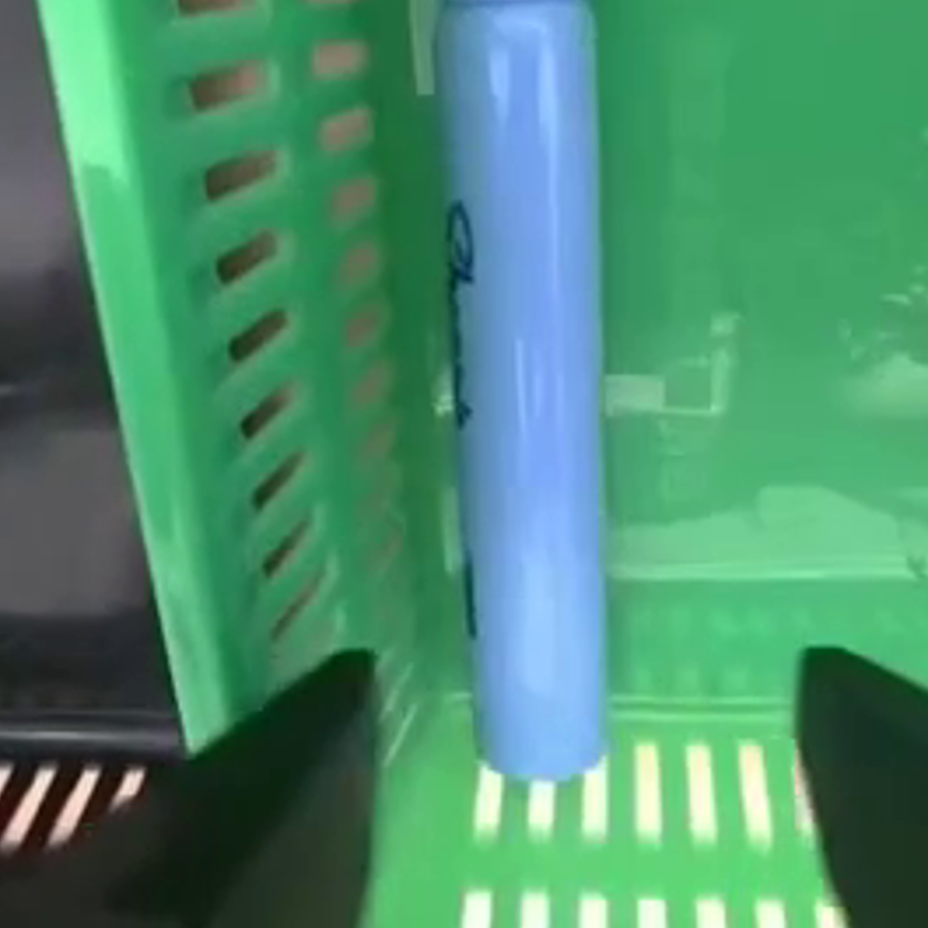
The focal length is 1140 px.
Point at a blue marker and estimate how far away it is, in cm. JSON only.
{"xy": [537, 12], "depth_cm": 10.8}
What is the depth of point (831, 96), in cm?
12.3
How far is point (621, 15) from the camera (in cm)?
12.1
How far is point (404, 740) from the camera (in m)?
0.15
